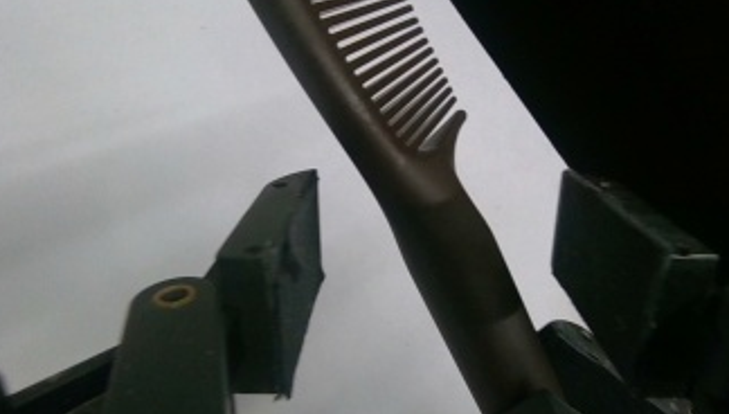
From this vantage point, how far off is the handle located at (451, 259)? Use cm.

8.8 centimetres

